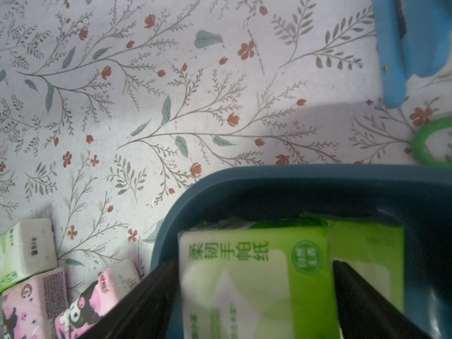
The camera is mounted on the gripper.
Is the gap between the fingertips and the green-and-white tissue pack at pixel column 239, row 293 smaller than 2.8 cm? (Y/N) Y
